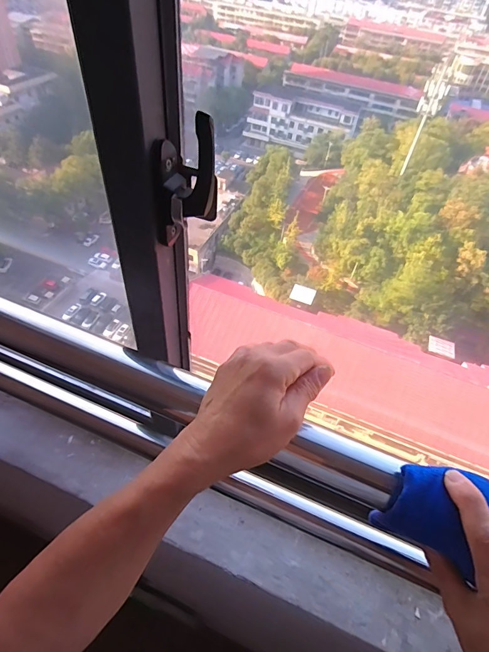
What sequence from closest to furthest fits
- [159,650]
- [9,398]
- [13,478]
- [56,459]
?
[56,459], [9,398], [159,650], [13,478]

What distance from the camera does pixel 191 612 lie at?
3.873ft

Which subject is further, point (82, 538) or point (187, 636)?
point (187, 636)

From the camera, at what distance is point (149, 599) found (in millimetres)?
1160

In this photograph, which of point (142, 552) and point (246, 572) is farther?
point (246, 572)

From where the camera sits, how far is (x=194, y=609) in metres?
1.183

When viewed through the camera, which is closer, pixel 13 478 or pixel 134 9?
pixel 134 9

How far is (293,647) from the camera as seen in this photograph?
3.789ft

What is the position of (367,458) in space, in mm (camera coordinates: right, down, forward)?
(110, 119, 336)

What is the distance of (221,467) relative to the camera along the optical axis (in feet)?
0.928

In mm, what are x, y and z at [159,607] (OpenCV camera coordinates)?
(-262, 871, 1160)

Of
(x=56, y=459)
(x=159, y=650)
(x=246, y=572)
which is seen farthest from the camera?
(x=159, y=650)

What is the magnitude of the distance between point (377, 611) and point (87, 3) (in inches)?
28.57

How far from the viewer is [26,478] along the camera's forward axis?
172.8cm

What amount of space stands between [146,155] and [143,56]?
60mm

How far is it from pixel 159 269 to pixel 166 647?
129.8 cm

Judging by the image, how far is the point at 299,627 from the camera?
1.180 meters

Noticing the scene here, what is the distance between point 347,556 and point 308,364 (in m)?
0.411

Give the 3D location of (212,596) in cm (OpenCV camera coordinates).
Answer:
(-10.1, 86.3, 119.8)

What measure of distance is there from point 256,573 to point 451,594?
1.030ft

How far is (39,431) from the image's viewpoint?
0.659 metres

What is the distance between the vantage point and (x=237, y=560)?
56.3 centimetres

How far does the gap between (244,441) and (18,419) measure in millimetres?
569
